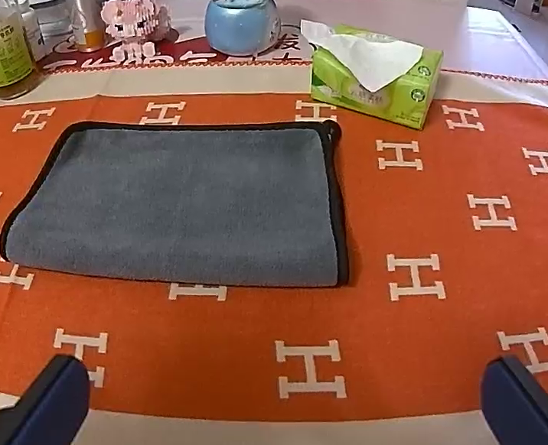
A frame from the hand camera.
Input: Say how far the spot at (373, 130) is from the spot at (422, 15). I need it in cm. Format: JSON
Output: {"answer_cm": 36.1}
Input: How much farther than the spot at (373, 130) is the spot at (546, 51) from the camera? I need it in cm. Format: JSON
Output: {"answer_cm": 167.3}
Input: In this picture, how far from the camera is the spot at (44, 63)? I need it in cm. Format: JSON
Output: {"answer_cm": 62.6}
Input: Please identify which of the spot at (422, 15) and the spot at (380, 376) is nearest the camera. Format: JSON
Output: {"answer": "spot at (380, 376)"}
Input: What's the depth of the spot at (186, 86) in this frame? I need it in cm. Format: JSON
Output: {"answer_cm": 56.2}
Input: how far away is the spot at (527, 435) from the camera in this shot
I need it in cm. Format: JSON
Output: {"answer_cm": 8.4}
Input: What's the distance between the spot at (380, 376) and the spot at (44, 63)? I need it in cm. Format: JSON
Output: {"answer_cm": 63.3}
